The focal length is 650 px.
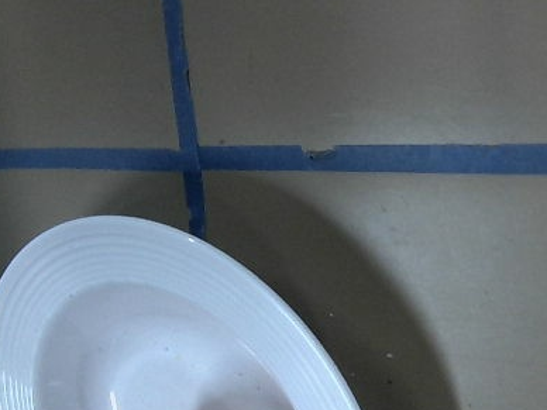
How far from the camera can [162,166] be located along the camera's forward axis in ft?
0.94

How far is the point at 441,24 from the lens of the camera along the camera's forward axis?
0.688ft

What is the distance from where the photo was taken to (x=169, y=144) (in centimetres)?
28.1

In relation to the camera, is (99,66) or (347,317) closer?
(347,317)

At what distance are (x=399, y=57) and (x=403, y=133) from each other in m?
0.03

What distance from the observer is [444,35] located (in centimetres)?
21.0

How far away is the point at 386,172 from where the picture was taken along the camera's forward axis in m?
0.23

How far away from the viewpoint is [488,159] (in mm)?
210

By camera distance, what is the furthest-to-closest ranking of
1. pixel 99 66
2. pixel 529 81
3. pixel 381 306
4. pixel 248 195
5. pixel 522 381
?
pixel 99 66 > pixel 248 195 > pixel 381 306 > pixel 522 381 > pixel 529 81

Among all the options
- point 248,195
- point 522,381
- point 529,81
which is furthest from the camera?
point 248,195

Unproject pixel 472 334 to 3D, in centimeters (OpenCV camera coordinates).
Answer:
(7.1, 4.6, 22.5)

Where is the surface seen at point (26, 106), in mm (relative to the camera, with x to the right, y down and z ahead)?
(-116, -46, 323)

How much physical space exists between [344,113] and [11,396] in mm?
222

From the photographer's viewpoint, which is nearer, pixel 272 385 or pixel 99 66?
pixel 272 385

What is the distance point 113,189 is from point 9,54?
0.08 m

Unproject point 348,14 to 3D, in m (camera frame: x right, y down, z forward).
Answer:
(0.026, -0.065, 0.226)

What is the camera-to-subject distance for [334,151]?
0.24m

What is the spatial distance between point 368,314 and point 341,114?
0.08 meters

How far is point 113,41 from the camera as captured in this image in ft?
0.94

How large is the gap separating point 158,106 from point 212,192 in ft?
0.14

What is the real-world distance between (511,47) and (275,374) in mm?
138

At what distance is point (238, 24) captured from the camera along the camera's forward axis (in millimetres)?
250

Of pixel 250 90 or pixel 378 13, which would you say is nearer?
pixel 378 13
